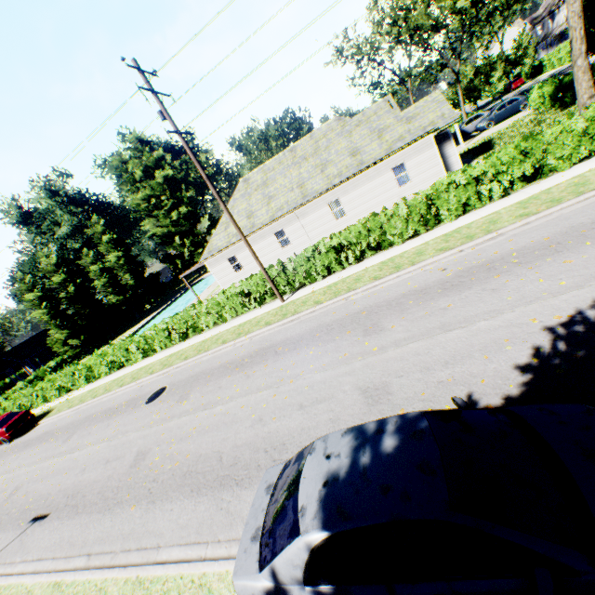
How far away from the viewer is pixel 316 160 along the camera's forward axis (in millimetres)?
23766

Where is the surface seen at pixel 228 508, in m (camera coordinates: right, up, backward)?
(-1.42, -4.30, -6.08)

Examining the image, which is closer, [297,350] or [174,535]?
[174,535]

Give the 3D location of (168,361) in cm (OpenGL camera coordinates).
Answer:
(-739, -366, -1708)

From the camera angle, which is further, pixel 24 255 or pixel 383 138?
pixel 24 255

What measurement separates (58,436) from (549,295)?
2200 cm

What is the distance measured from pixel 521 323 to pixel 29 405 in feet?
116

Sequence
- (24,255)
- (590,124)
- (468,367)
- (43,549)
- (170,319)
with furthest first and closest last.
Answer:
(24,255), (170,319), (590,124), (43,549), (468,367)

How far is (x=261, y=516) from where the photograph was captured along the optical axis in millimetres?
4047

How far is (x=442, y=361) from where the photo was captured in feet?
21.3

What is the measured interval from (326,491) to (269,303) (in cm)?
1358

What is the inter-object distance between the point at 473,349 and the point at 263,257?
21.0m

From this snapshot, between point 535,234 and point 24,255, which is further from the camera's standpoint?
point 24,255

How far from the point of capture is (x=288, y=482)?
401cm

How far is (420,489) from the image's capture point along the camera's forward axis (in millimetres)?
2908

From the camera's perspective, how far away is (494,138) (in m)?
23.9

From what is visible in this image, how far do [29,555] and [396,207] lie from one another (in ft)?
57.9

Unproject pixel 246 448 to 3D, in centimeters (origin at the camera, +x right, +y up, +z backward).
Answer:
(-125, -373, -734)

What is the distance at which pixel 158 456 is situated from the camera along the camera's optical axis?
912 centimetres

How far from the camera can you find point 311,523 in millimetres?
3170

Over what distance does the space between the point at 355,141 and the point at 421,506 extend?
24.0 m

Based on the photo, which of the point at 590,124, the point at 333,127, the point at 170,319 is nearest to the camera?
the point at 590,124

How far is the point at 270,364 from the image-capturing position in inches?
413
